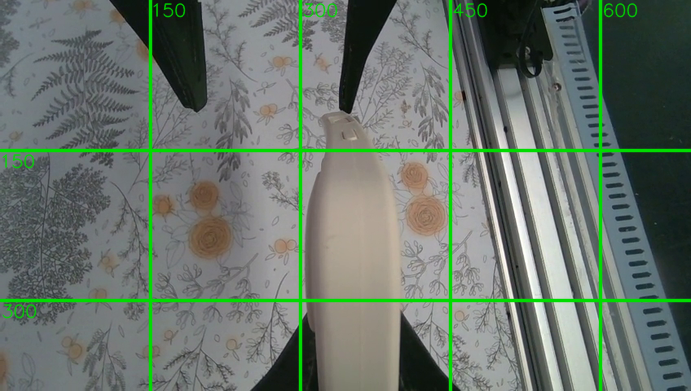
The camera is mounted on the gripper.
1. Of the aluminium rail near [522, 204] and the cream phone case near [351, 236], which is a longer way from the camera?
aluminium rail
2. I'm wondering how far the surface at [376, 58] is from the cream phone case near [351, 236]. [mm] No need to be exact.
353
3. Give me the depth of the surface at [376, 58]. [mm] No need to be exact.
379
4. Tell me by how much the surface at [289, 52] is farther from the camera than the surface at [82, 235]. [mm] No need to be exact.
56
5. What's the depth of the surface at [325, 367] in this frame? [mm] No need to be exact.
62
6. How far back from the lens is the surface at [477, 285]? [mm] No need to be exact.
327
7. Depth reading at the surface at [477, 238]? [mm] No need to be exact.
337
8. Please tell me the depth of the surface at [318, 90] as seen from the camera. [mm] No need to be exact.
366
